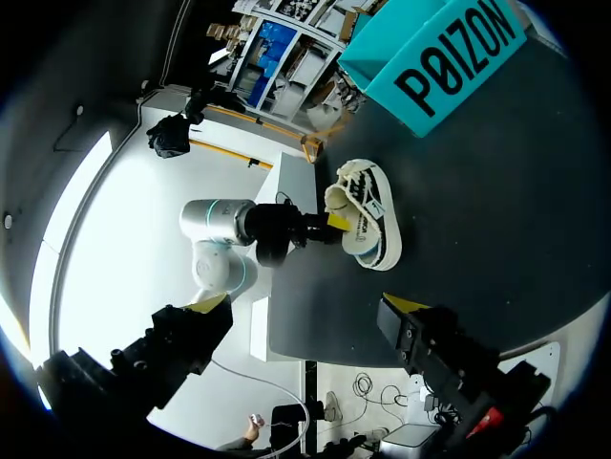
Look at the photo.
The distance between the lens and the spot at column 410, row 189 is 328 mm.
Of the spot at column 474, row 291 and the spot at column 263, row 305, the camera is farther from the spot at column 263, row 305.
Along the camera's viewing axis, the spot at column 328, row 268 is 500 mm out.
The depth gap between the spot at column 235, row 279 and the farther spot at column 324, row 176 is 244 mm.
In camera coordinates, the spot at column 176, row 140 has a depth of 1205 mm.
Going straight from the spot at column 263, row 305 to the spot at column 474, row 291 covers 1308 mm.
